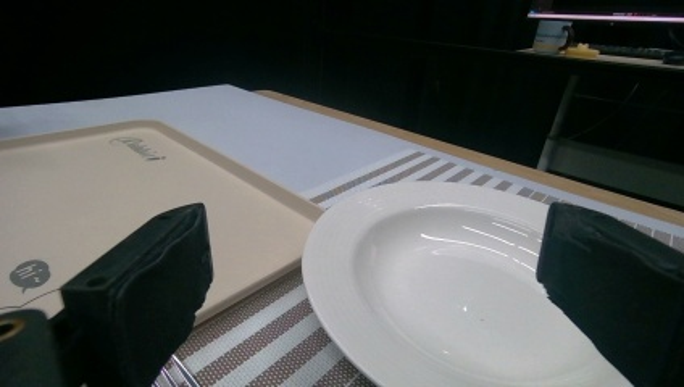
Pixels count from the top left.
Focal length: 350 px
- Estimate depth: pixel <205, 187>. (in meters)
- 0.335 m or so.
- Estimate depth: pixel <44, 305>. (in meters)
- 0.196 m or so.
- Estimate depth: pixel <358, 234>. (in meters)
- 0.234 m or so.
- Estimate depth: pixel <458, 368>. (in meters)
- 0.172 m or so.
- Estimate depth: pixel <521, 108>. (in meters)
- 1.608 m or so.
